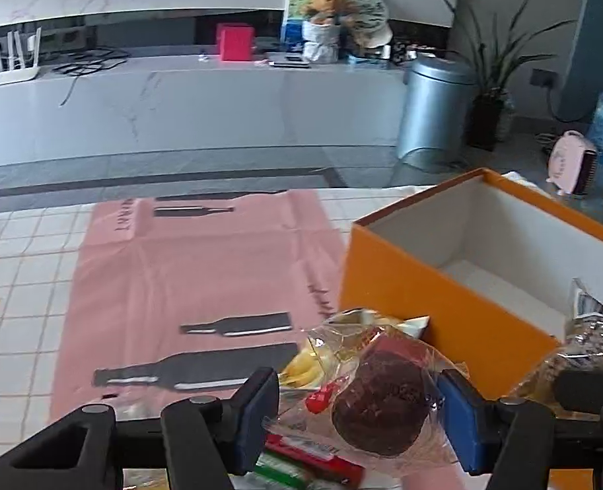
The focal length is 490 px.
closer one? the worktop at (31, 350) / the surface at (538, 29) -> worktop at (31, 350)
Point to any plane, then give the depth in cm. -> not found
